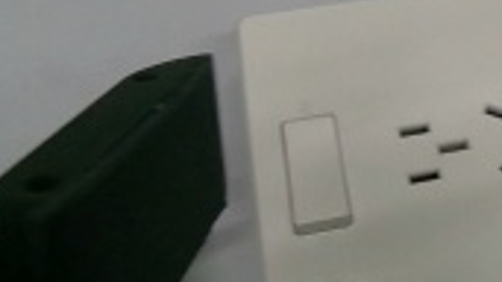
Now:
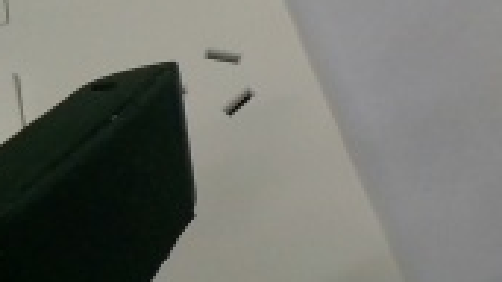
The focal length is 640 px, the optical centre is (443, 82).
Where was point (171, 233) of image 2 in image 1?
on the gripper
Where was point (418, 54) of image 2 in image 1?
out of view
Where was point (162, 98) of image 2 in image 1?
on the gripper
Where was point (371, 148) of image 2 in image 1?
out of view
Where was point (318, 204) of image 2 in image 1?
out of view
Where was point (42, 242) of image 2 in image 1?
on the gripper
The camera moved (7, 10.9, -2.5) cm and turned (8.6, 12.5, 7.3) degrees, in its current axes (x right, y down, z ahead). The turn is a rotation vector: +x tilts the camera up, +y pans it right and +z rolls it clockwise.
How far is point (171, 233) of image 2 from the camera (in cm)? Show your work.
Same point in image 1: it moves with the camera, so can't triangulate
Depth ≈ 8.4 cm
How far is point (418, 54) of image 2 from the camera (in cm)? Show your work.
Same point in image 1: out of view, so can't triangulate
Depth ≈ 19.5 cm
